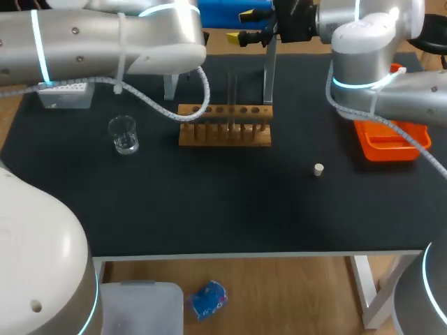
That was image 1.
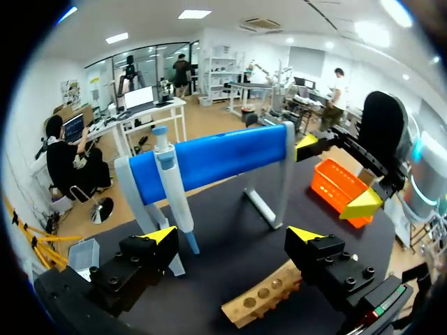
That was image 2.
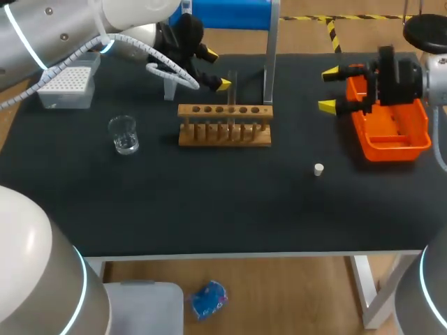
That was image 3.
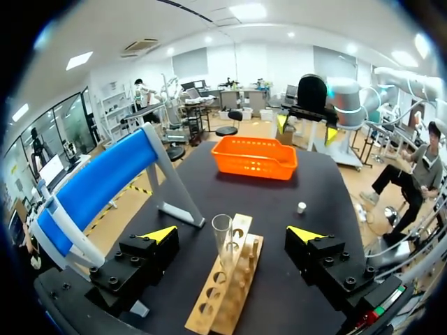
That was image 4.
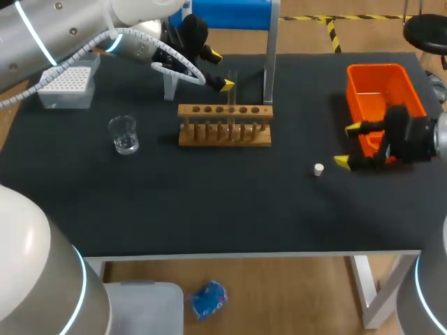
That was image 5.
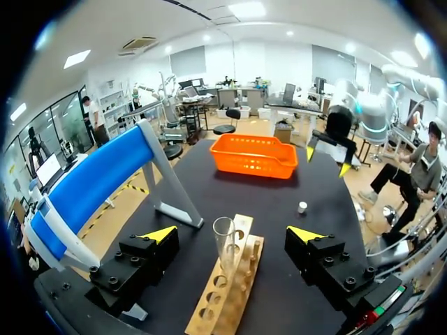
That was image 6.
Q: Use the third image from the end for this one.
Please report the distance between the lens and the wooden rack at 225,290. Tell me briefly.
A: Looks like 0.17 m.
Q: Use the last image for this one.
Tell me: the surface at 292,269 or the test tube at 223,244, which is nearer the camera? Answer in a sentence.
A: The test tube at 223,244 is closest.
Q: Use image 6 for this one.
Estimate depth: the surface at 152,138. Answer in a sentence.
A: That's 0.24 m.
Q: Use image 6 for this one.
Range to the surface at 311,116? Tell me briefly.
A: About 1.45 m.
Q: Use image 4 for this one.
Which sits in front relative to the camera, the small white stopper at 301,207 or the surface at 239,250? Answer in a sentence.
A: The surface at 239,250 is closest.
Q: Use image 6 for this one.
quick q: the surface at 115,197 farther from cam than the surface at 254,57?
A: no
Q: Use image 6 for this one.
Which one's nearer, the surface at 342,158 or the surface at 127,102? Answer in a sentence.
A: The surface at 342,158 sits closer.
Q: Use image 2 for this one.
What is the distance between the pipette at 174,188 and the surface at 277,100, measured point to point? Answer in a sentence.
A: It's about 2.87 m.
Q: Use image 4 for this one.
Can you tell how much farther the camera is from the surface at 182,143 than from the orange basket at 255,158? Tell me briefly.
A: Estimated 2.17 m.
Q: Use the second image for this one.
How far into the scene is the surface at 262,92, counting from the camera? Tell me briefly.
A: About 4.84 m from the camera.
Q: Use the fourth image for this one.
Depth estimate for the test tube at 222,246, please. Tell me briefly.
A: Estimated at 0.16 m.
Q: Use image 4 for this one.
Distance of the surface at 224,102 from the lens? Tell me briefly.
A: About 3.76 m from the camera.
